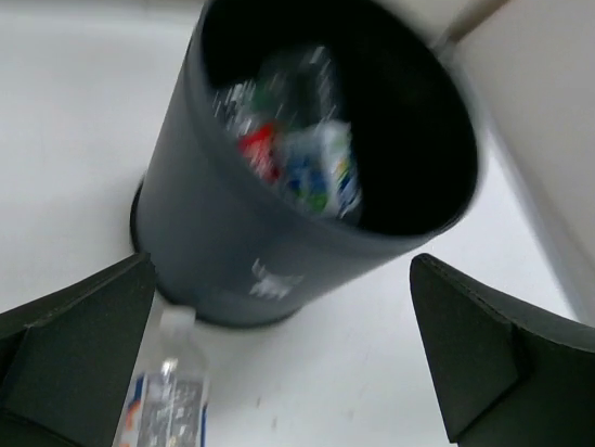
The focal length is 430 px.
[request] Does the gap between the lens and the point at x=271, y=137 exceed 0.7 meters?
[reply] no
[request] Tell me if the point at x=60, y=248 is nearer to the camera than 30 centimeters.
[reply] no
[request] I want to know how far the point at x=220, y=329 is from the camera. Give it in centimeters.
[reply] roughly 44.0 centimeters
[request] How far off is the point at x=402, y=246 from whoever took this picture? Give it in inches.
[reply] roughly 9.6 inches
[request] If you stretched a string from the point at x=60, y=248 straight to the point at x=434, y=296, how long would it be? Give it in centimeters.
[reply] roughly 38.5 centimeters
